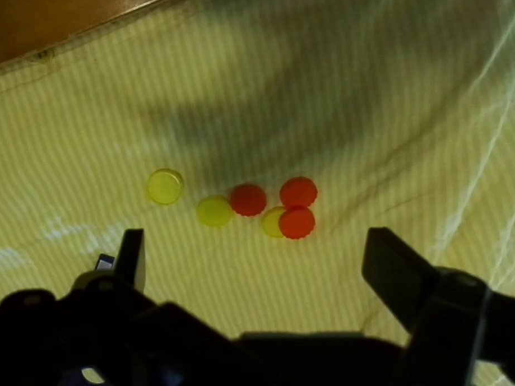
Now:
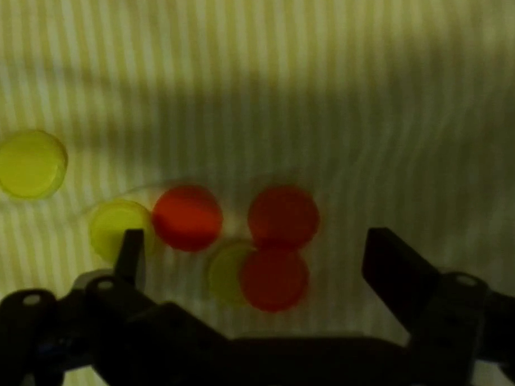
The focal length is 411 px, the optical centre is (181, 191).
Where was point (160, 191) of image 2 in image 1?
[233, 188]
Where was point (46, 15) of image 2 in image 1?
[163, 113]
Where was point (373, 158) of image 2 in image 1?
[342, 160]
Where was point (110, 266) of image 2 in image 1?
[209, 228]
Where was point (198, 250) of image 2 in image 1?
[255, 215]
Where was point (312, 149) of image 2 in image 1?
[310, 160]
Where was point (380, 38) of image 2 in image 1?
[341, 101]
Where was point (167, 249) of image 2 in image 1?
[238, 216]
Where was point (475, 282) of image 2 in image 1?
on the gripper
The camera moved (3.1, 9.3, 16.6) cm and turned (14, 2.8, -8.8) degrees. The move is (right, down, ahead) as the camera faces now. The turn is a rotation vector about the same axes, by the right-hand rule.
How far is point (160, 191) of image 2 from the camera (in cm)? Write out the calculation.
Same point in image 1: (233, 188)
Lens distortion: small
With the camera's turn undone = (233, 188) rotated by (-14, -2.8, 8.8) degrees = (206, 296)
Shift in y = 296 - 191 = 105 px
Pixels from centre = 296 - 191 = 105 px
Depth = (focal length * move down - pixels from centre * move ahead) / shift = (411 * 9.3 - 105 * 16.6) / 105 = (3822.3 - 1743) / 105 = 2079.3 / 105 = 19.8 cm
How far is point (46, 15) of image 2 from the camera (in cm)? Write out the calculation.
Same point in image 1: (163, 113)
Lens distortion: small
With the camera's turn undone = (163, 113) rotated by (-14, -2.8, 8.8) degrees = (148, 211)
Shift in y = 211 - 15 = 196 px
Pixels from centre = 211 - 191 = 20 px
Depth = (focal length * move down - pixels from centre * move ahead) / shift = (411 * 9.3 - 20 * 16.6) / 196 = (3822.3 - 332) / 196 = 3490.3 / 196 = 17.8 cm
